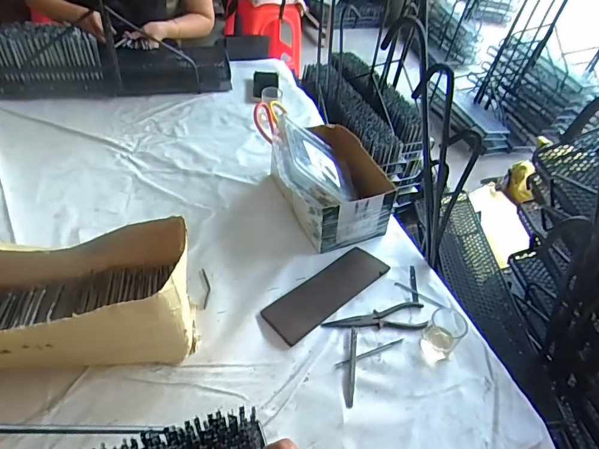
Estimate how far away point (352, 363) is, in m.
0.676
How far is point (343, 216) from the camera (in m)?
0.868
